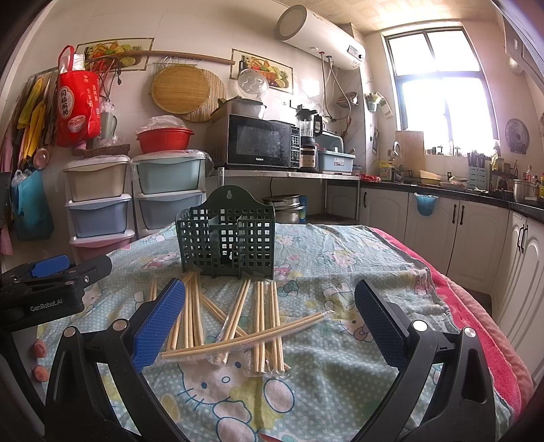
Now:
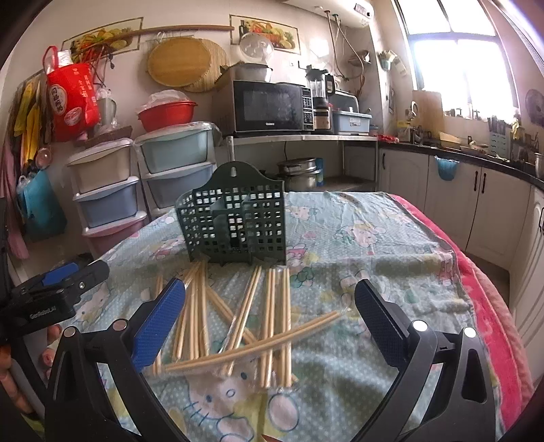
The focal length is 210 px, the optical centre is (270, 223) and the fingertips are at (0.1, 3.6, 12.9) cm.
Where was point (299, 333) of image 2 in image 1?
[288, 328]
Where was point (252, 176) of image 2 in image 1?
[245, 200]
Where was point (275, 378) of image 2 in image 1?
[268, 365]
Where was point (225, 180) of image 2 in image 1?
[221, 201]
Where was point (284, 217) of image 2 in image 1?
[273, 237]
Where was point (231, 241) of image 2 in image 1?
[221, 258]
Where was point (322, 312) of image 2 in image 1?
[307, 314]
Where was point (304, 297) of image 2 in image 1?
[290, 304]
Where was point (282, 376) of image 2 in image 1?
[275, 363]
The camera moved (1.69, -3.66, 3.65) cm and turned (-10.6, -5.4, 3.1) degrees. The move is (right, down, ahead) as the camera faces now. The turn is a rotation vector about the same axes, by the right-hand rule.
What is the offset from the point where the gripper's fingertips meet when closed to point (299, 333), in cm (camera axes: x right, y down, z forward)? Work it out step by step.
Match in image 1: (288, 328)
Lens distortion: large, but it mostly cancels out here
Corrected for the turn = (288, 328) rotated by (10.6, 5.4, -3.1) degrees = (311, 283)
Parallax in y = 283 - 333 = -50 px
Pixels from centre = 283 - 223 = 60 px
Depth = (focal length * move down - pixels from centre * move ahead) / parallax = (210 * (-3.66) - 60 * 3.65) / (-50) = (-768.6 - 219) / (-50) = -987.6 / (-50) = 19.8 cm
Right of the camera: about 3.1 cm
Down from the camera: about 11.6 cm
Offset = (right, down, depth) - fingertips = (3.1, 11.6, 19.8) - (0.1, 3.6, 12.9) = (3.0, 8.0, 6.9) cm
Between the fingers? no
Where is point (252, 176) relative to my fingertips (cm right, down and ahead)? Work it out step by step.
Match in image 1: (245, 200)
Lens distortion: small
Corrected for the turn = (245, 200) rotated by (10.6, 5.4, -3.1) degrees = (262, 161)
Parallax in y = 161 - 176 = -15 px
Pixels from centre = 161 - 223 = -62 px
Depth = (focal length * move down - pixels from centre * move ahead) / parallax = (210 * (-3.66) - (-62) * 3.65) / (-15) = (-768.6 - (-226.3)) / (-15) = -542.3 / (-15) = 36.2 cm
Right of the camera: about -3.2 cm
Down from the camera: about -8.3 cm
Offset = (right, down, depth) - fingertips = (-3.2, -8.3, 36.2) - (0.1, 3.6, 12.9) = (-3.3, -11.9, 23.3) cm
Between the fingers? no
